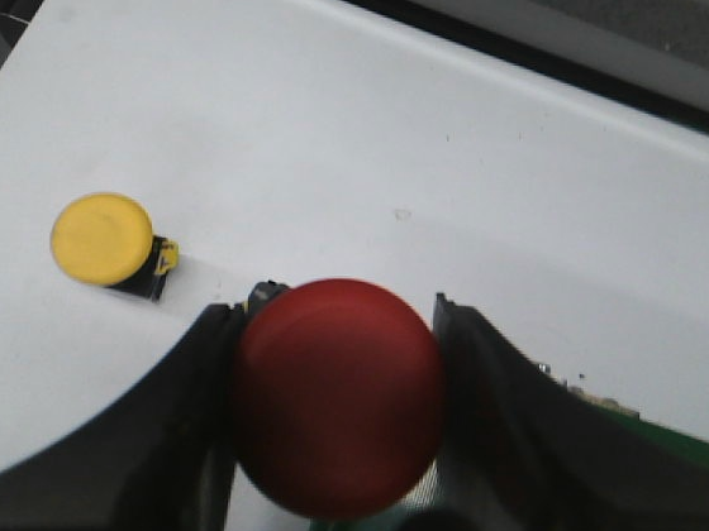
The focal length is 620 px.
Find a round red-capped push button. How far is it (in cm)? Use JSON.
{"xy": [338, 383], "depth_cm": 10.4}
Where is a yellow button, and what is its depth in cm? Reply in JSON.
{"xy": [101, 235], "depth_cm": 24.2}
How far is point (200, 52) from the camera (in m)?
0.35
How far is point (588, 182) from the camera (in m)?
0.36
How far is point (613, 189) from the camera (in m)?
0.36
